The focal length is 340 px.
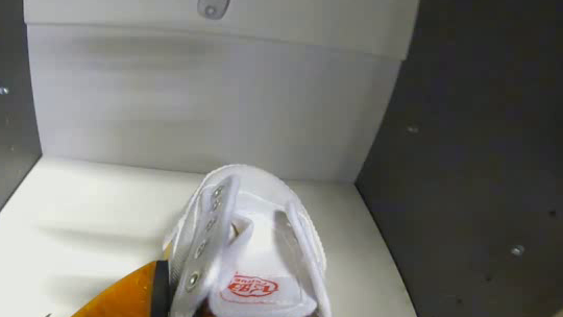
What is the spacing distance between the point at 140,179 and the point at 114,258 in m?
0.099

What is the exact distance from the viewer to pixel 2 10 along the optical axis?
0.545ft

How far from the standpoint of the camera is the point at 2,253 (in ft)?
0.548

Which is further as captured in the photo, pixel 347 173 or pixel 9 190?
pixel 347 173

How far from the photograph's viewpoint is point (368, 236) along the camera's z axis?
29.3 centimetres

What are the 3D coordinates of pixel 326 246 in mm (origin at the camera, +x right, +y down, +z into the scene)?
(40, 82, 271)

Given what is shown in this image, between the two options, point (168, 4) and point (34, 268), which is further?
point (168, 4)

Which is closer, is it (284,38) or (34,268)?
(34,268)

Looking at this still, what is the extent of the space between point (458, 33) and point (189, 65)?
0.733 ft

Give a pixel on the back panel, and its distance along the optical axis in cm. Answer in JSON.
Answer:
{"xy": [214, 93], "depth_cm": 28.0}

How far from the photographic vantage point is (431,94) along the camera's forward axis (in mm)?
267

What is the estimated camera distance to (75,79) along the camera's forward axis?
0.243 m

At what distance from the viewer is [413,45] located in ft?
0.937

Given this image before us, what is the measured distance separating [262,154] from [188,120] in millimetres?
81

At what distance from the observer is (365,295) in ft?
0.756

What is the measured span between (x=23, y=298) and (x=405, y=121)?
335 mm

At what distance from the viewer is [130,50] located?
0.791ft

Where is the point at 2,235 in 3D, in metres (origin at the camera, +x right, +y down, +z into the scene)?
(-0.191, 0.073, 0.180)
